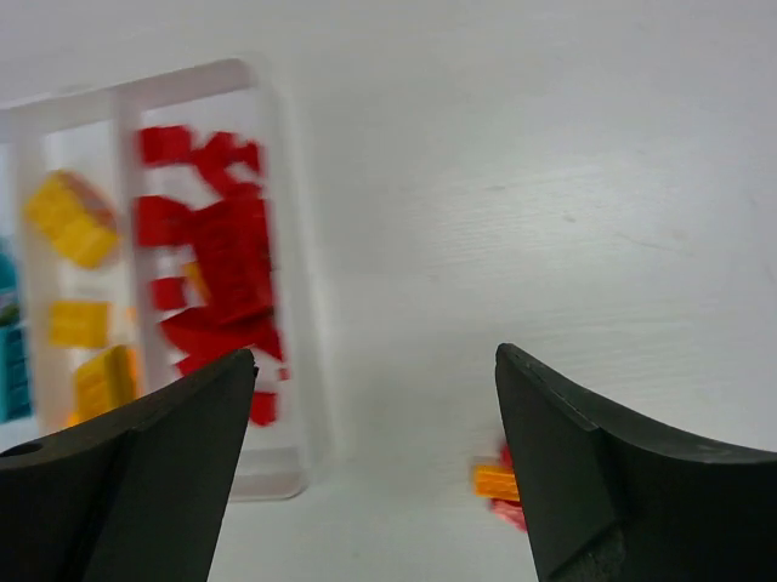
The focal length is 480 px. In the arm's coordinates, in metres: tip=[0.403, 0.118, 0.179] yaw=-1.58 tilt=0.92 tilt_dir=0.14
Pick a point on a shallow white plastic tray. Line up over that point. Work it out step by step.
Shallow white plastic tray: pixel (81, 132)
Going straight down, the gripper lands at: (431, 331)
Gap right in the picture ≈ -0.242 m
Gap up in the picture ≈ 0.143 m
Picture right, in the arm's axes = (cos(yaw), sin(yaw)) = (cos(-1.58), sin(-1.58)) = (-0.009, -1.000)
Picture up, in the arm's axes = (-sin(yaw), cos(yaw)) = (1.000, -0.009)
Move = gap right × picture right + gap up × picture up = -0.242 × (-0.009, -1.000) + 0.143 × (1.000, -0.009) = (0.145, 0.241) m
Goal = tip + move = (0.403, 0.118) + (0.145, 0.241) = (0.548, 0.359) m
Distance to move = √(0.145² + 0.241²) = 0.281 m
Lined up before moving (within 0.02 m)? 0.281 ≥ 0.02, so no
